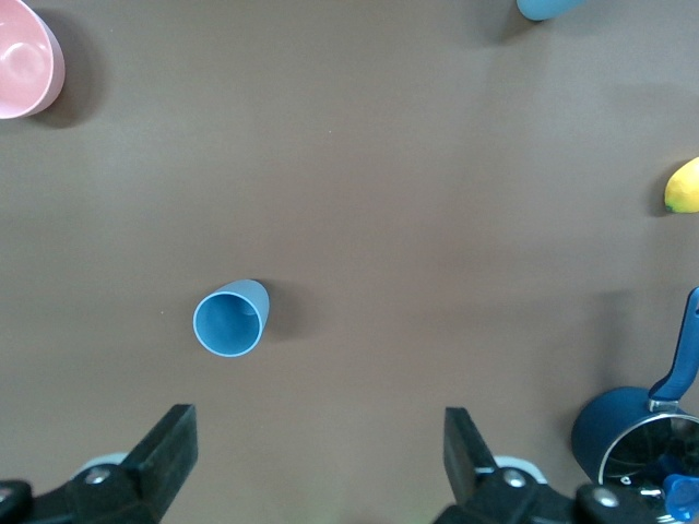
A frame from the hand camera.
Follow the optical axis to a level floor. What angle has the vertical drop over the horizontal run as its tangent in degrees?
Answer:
78
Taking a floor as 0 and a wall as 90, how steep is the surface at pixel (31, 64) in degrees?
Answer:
2
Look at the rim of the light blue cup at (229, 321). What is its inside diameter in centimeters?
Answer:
6.8
